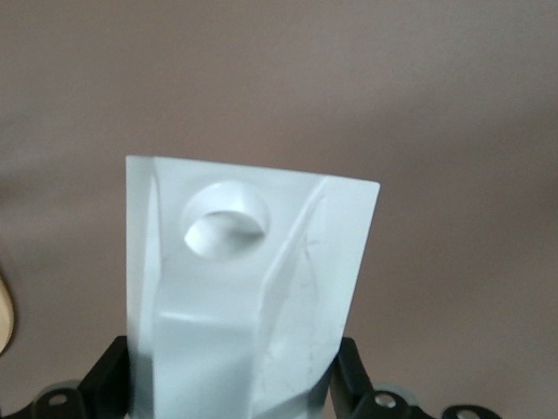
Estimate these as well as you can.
Is the point at <295, 29> nearer the camera than the point at <318, 417>, or is it the reverse?
A) the point at <295, 29>
B) the point at <318, 417>
B) the point at <318, 417>
Which would the camera see as farther away: the point at <100, 50> or the point at <416, 255>?
A) the point at <416, 255>
B) the point at <100, 50>
A) the point at <416, 255>
Quick one: depth of the point at <37, 350>?
A) 23 cm
B) 44 cm
B) 44 cm
The point at <295, 29> from the point at <100, 50>, distance?
A) 20 cm
B) 11 cm
A) 20 cm
What is the direct line distance between the point at <127, 130> and the point at <416, 255>?
A) 20 cm
B) 37 cm
B) 37 cm
Distance of the point at <37, 350> relative to the point at <318, 417>?
A) 41 cm
B) 23 cm
C) 13 cm
D) 7 cm
A) 41 cm
Camera-to-point at <188, 7> range?
A) 42 cm
B) 93 cm
A) 42 cm
What's the distance to the point at <127, 130> from the camera position?
A) 22 cm
B) 43 cm
C) 11 cm
B) 43 cm
